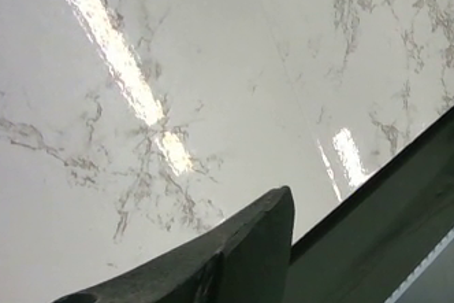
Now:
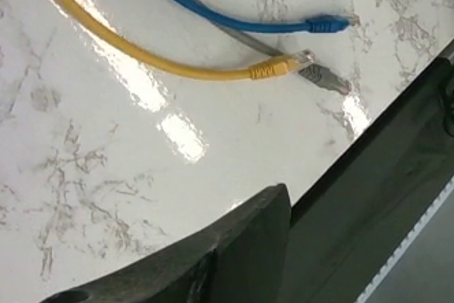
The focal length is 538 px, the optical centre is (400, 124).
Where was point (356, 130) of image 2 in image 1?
[398, 145]
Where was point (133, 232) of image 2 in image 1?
[197, 210]
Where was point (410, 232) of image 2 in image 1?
[431, 252]
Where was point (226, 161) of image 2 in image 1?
[286, 155]
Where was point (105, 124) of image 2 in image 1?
[193, 102]
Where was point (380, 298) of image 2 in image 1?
out of view
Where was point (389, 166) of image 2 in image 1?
[422, 184]
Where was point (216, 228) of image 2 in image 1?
on the gripper
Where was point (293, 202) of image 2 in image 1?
[335, 205]
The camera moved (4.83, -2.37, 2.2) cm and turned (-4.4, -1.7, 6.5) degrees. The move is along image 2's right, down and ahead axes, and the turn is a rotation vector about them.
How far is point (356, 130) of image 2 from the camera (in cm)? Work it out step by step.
In image 1: (398, 145)
Lens distortion: small
Corrected for the turn = (398, 145) rotated by (4.4, 1.7, -6.5) degrees = (414, 103)
Parallax in x = 414 - 356 = 58 px
Pixels from centre = 414 - 400 = 14 px
Depth = (focal length · move right - pixels from centre · move ahead) / parallax = (538 · 4.83 - 14 · 2.2) / 58 = (2598.54 - 30.8) / 58 = 2567.74 / 58 = 44.3 cm
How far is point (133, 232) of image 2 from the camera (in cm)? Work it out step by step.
In image 1: (197, 210)
Lens distortion: small
Corrected for the turn = (197, 210) rotated by (4.4, 1.7, -6.5) degrees = (226, 188)
Parallax in x = 226 - 133 = 93 px
Pixels from centre = 226 - 400 = -174 px
Depth = (focal length · move right - pixels from centre · move ahead) / parallax = (538 · 4.83 - (-174) · 2.2) / 93 = (2598.54 - (-382.8)) / 93 = 2981.34 / 93 = 32.1 cm
